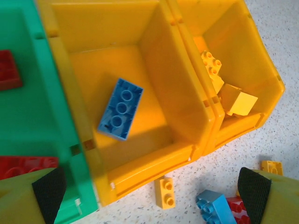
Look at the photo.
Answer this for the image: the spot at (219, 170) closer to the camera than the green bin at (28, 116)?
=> no
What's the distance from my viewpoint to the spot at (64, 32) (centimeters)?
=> I'd estimate 17.1 centimeters.
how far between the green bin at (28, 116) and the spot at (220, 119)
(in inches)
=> approx 7.6 inches
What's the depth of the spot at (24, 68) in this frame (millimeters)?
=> Close to 191 millimeters.
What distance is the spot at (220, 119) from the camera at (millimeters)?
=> It's about 176 millimeters away.
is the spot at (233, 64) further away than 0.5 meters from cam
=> no
